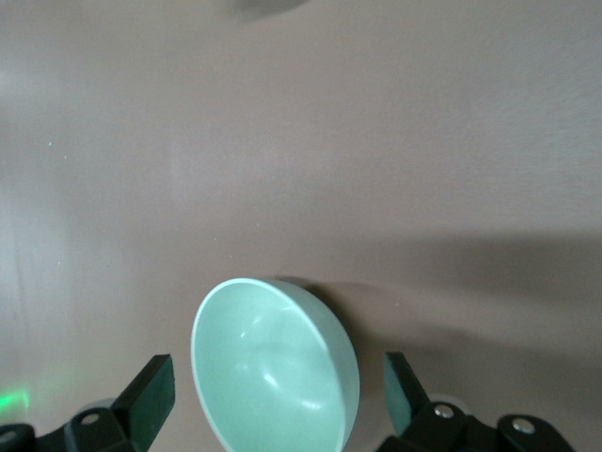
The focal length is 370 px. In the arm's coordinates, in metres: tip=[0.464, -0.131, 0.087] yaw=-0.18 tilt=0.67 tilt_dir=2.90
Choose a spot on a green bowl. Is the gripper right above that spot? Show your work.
Green bowl: pixel (277, 376)
Spot straight below the gripper: (374, 310)
Error right in the picture ≈ -0.080 m
Error up in the picture ≈ -0.066 m
Picture right, in the arm's axes = (cos(yaw), sin(yaw)) = (cos(-0.18), sin(-0.18)) = (0.984, -0.179)
Picture up, in the arm's axes = (-sin(yaw), cos(yaw)) = (0.179, 0.984)
Move = error right × picture right + error up × picture up = -0.080 × (0.984, -0.179) + (-0.066) × (0.179, 0.984) = (-0.091, -0.051) m
Goal = tip + move = (0.464, -0.131) + (-0.091, -0.051) = (0.373, -0.182) m
Distance to move = √((-0.091)² + (-0.051)²) = 0.104 m
Lined up (within 0.02 m)? 0.104 ≥ 0.02, so no
